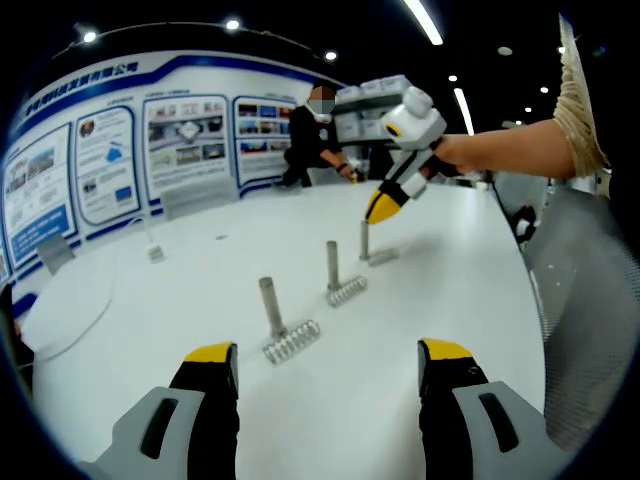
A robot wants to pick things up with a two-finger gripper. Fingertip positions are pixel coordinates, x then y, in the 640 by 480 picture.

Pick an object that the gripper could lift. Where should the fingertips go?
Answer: [[254, 362], [327, 324]]

